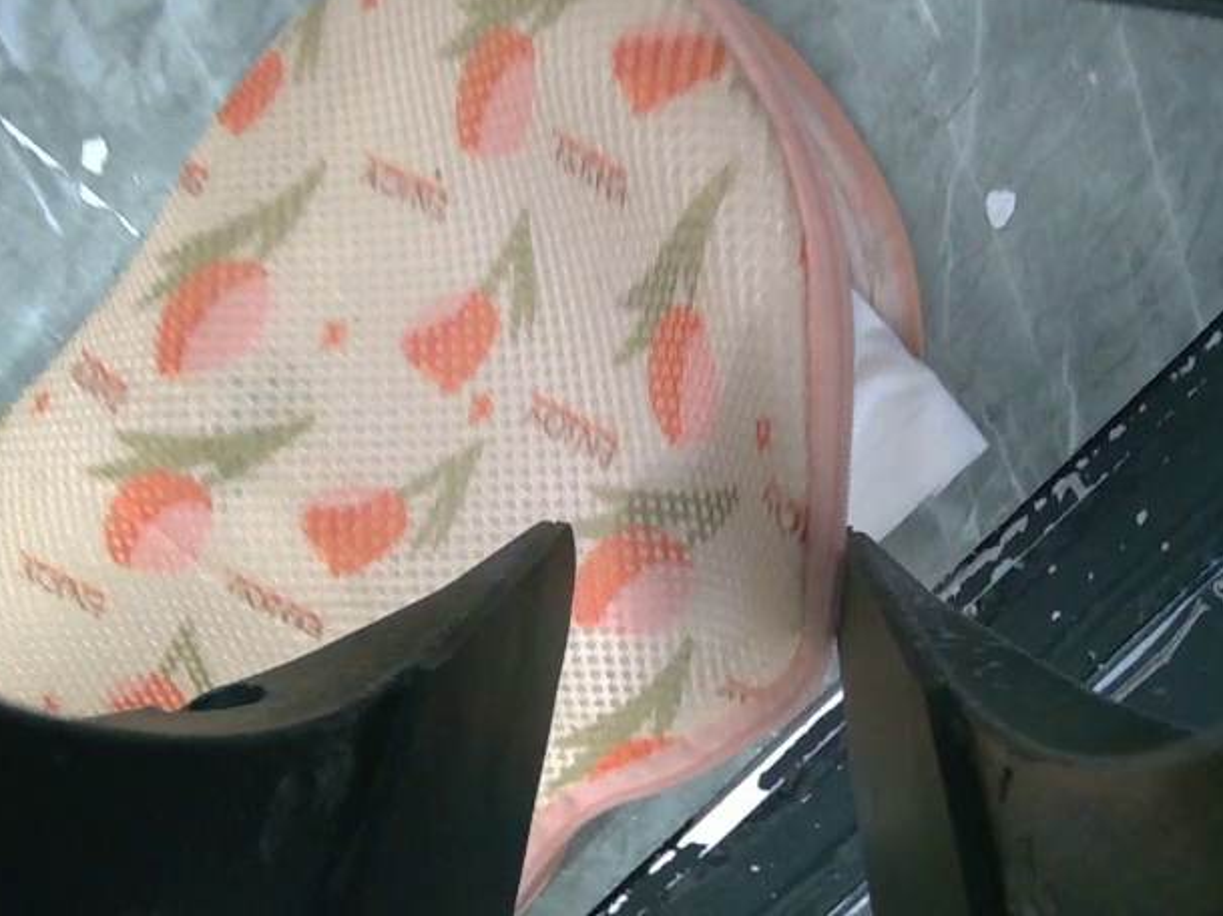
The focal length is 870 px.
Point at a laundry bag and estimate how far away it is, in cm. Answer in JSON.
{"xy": [472, 318], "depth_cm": 18.1}
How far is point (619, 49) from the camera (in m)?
0.170
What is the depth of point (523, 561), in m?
0.118
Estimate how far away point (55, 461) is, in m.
0.190
